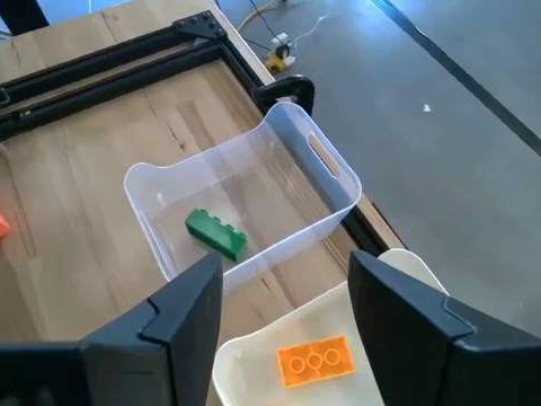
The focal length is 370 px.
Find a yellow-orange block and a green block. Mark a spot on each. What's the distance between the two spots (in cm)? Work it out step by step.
Yellow-orange block: pixel (315, 361), depth ≈ 32.4 cm
Green block: pixel (216, 232), depth ≈ 36.6 cm
Offset across the image ≈ 14.3 cm
Depth offset = 36.6 - 32.4 = 4.2 cm
Straight-line distance = √(offset across the image² + depth offset²) = √(14.3² + 4.2²) = 14.9 cm
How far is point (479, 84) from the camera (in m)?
1.657
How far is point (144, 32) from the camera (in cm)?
54.6
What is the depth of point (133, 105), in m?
0.487
